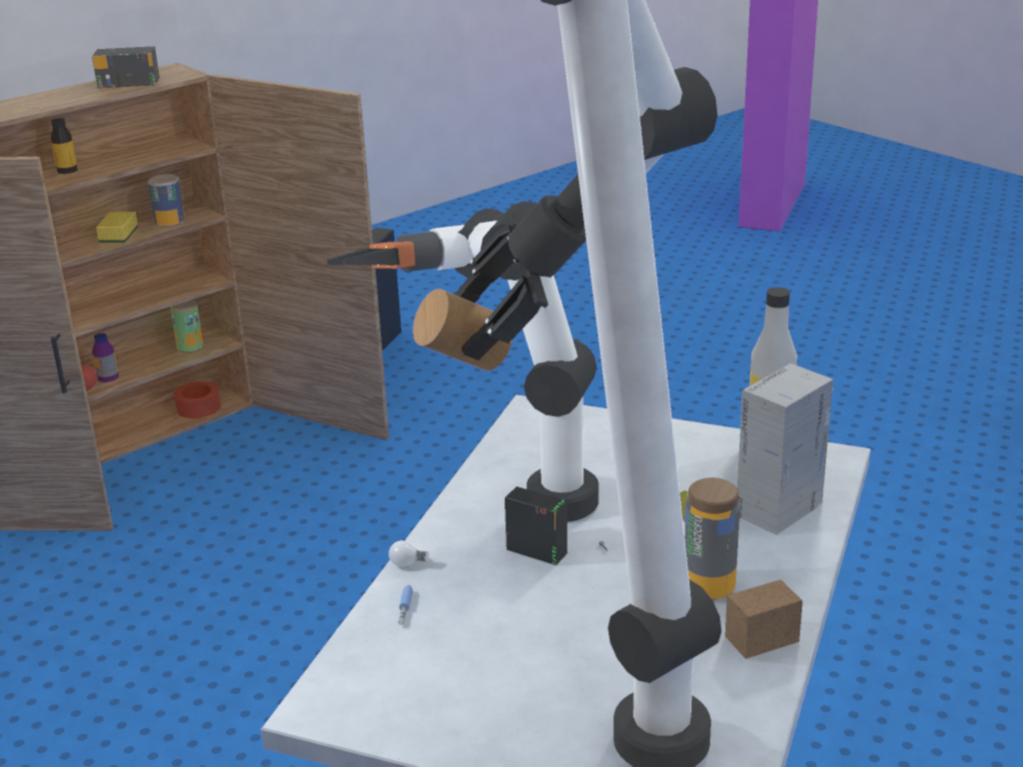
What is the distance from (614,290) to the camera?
1194mm

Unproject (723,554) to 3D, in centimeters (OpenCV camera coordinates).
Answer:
(24.1, 19.5, 157.6)

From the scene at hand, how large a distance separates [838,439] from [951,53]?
228.4 centimetres

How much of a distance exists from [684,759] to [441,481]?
196.6 cm

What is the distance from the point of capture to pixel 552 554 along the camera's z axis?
167.4 cm

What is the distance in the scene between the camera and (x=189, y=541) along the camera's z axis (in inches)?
121.98

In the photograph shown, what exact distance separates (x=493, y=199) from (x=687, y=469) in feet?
10.506

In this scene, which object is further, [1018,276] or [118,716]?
[1018,276]

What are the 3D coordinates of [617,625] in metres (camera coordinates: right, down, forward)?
(0.102, 0.232, 1.327)

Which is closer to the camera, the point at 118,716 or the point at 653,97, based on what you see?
the point at 653,97

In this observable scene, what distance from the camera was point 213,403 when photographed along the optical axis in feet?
11.760

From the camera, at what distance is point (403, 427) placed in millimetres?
3522

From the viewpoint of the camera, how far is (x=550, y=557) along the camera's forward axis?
1.678 m

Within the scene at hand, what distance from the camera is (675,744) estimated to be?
4.437 feet

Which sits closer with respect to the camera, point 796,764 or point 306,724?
point 306,724

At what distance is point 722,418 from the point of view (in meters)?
3.512

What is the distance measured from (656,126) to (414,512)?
2.024 meters
